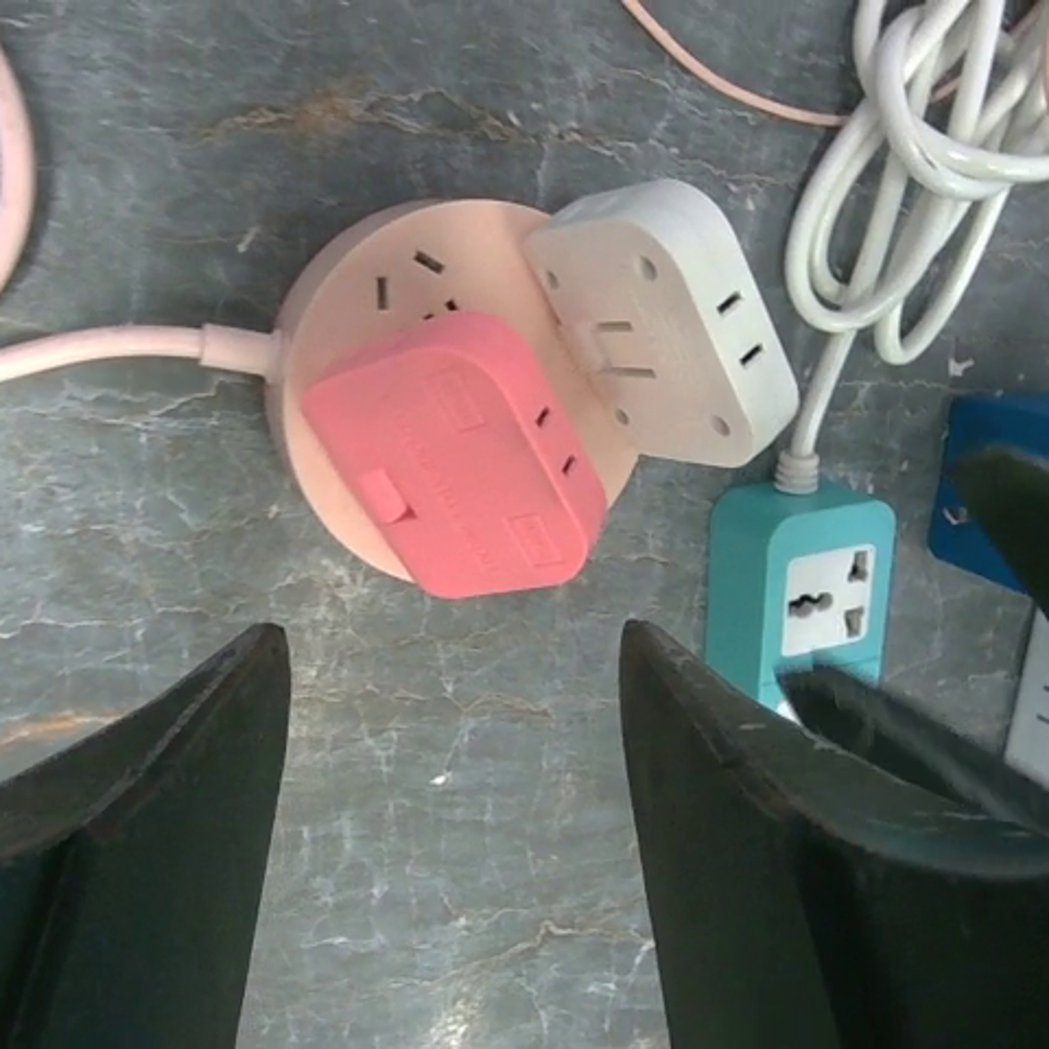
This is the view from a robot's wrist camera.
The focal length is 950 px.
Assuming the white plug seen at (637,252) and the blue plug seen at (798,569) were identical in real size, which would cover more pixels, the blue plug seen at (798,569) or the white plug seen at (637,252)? The white plug
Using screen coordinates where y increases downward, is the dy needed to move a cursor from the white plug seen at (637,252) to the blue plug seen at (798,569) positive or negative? Positive
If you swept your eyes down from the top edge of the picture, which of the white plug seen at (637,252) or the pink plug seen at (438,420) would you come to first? The white plug
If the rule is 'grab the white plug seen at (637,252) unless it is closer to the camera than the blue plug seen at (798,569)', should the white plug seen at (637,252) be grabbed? No
